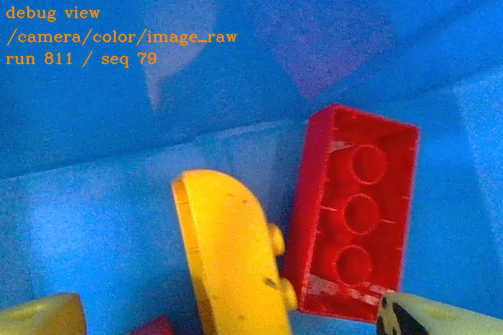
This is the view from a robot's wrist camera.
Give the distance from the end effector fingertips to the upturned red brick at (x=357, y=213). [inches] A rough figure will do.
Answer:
2 in.
